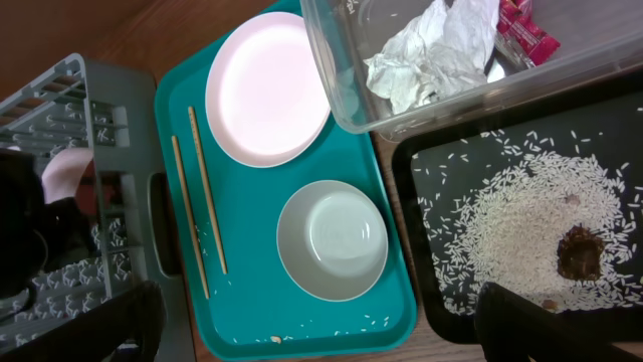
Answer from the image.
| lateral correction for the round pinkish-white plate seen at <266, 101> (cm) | left 6.7 |
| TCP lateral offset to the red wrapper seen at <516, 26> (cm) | right 15.9 |
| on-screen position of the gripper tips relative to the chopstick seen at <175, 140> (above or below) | below |
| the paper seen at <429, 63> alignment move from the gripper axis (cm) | right 9.2; up 4.6 |
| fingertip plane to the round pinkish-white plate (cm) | 33.9 |
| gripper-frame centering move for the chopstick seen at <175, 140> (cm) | left 21.4; down 7.5 |
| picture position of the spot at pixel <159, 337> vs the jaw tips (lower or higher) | lower |
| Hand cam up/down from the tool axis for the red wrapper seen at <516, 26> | up |
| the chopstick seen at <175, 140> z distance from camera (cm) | 47.9 |
